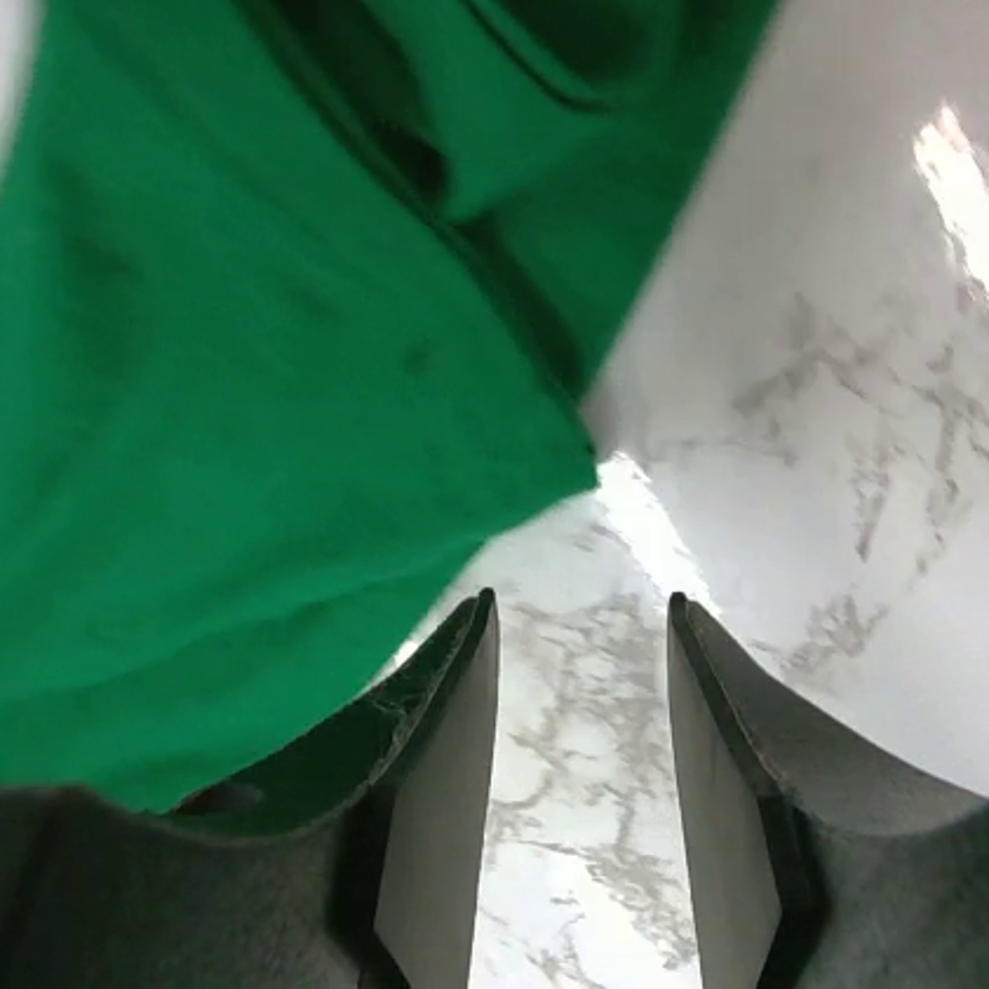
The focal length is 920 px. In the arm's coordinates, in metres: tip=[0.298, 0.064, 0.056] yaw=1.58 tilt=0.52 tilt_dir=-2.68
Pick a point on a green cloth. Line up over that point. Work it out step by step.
Green cloth: pixel (344, 189)
Spot straight below the gripper: (634, 511)
Error right in the image ≈ -0.048 m
Error up in the image ≈ 0.063 m
Image right, in the arm's axes = (cos(yaw), sin(yaw)) = (cos(1.58), sin(1.58)) = (-0.009, 1.000)
Image up, in the arm's axes = (-sin(yaw), cos(yaw)) = (-1.000, -0.009)
Move = error right × image right + error up × image up = -0.048 × (-0.009, 1.000) + 0.063 × (-1.000, -0.009) = (-0.063, -0.049) m
Target = tip + move = (0.298, 0.064) + (-0.063, -0.049) = (0.235, 0.015) m
Distance to move = √((-0.063)² + (-0.049)²) = 0.080 m
Lined up before the move (within 0.02 m)? 0.080 ≥ 0.02, so no
